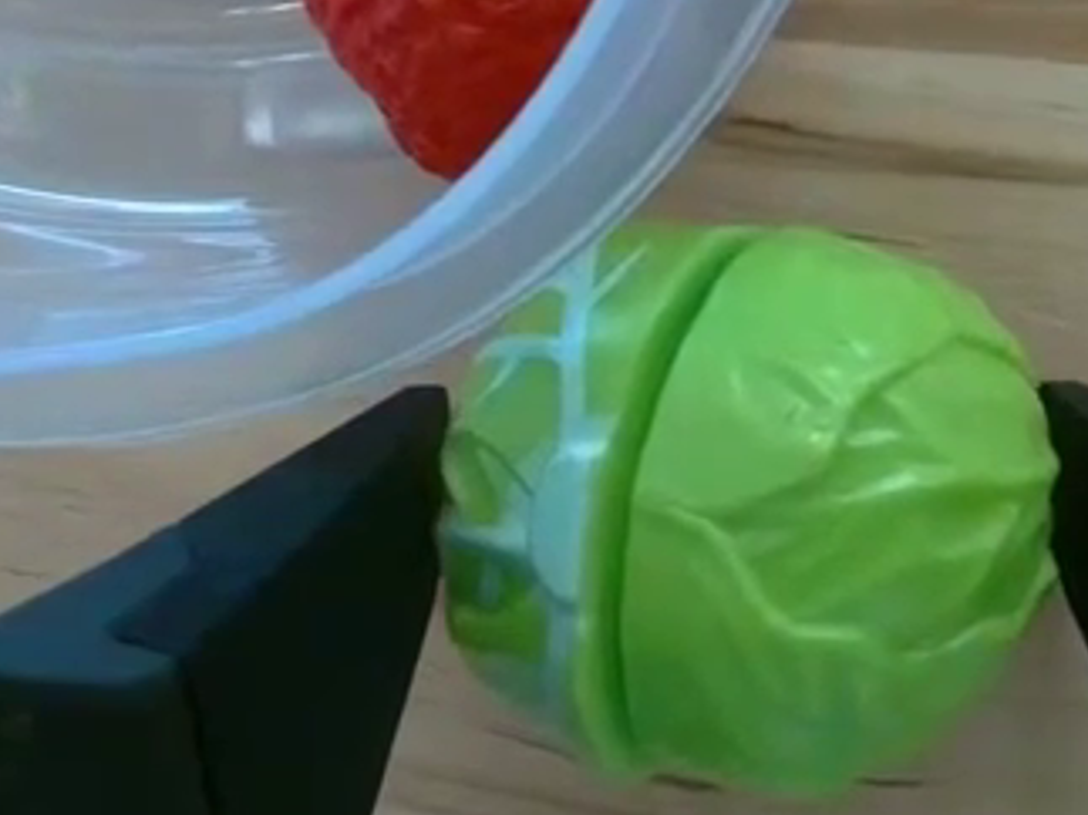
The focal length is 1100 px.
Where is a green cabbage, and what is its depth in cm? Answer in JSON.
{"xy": [742, 500], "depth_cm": 8.2}
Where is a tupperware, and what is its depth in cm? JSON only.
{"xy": [62, 308], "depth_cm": 13.8}
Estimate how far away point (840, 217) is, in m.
0.115
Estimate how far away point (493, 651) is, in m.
0.091
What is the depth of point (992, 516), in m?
0.084
